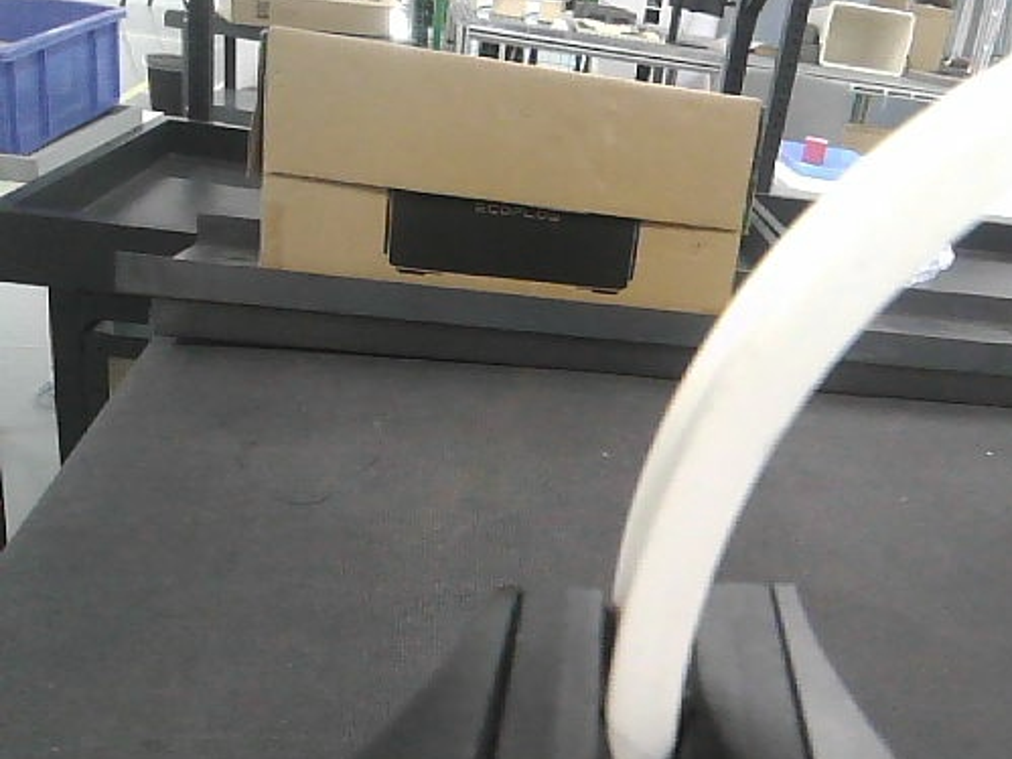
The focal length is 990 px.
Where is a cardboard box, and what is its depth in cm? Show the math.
Location: (497, 177)
Endpoints: (263, 146), (744, 209)
Size in the image = √((744 - 263)² + (209 - 146)²) = 485 px
Actual size ≈ 44.8 cm
Distance from the camera = focal length · actual size / size in the image = 990 · 44.8 / 485 = 91.4 cm
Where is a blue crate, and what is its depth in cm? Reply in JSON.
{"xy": [61, 65], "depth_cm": 144.9}
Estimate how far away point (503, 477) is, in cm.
79.3
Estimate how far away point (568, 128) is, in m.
0.92
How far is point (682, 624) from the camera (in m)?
0.09
